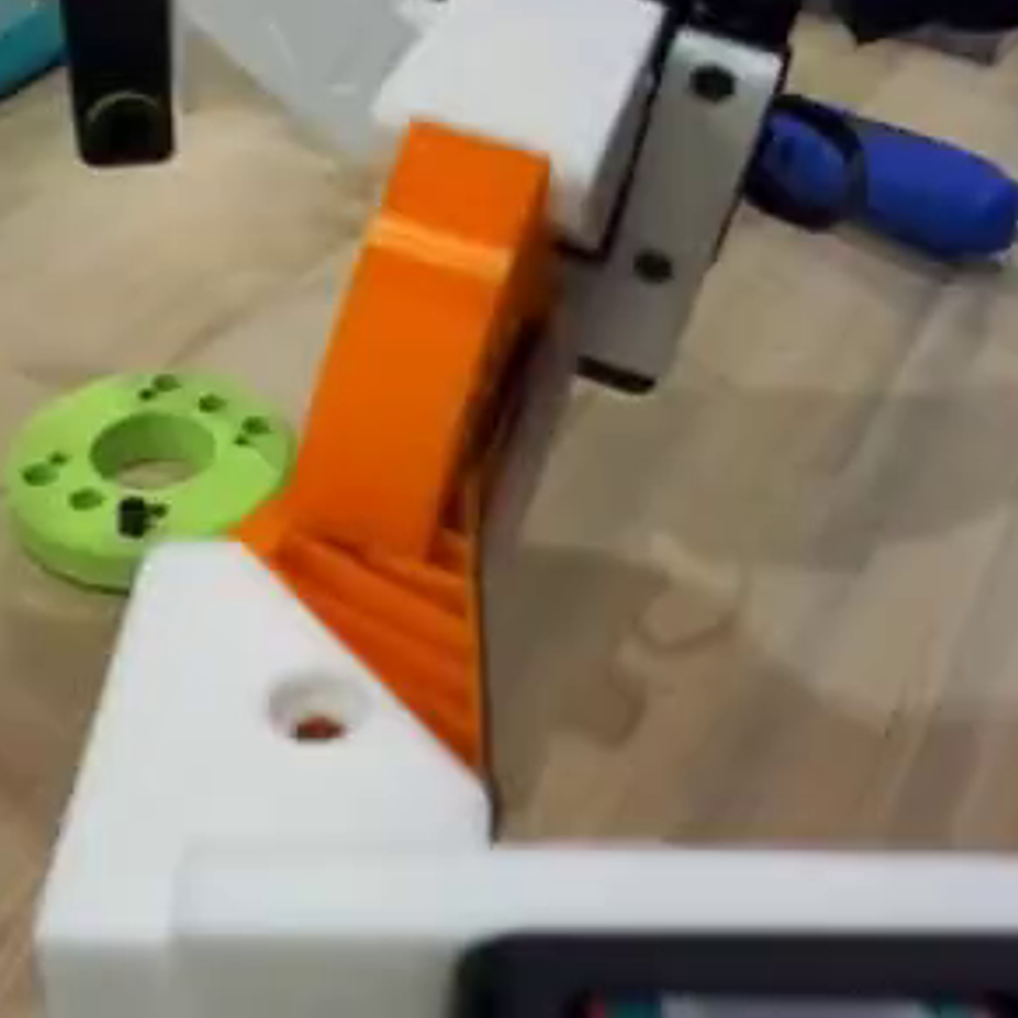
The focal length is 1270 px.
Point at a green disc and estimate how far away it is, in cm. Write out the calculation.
Position in the image: (148, 463)
Edges: (17, 535), (260, 402)
Apparent size = sqrt((260 - 17)^2 + (535 - 402)^2) = 277 px
Actual size: about 8.7 cm
Depth = focal length * actual size / apparent size = 1270 * 8.7 / 277 = 39.9 cm
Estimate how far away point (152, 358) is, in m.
0.470
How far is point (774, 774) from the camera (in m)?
0.347
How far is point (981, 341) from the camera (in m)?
0.527
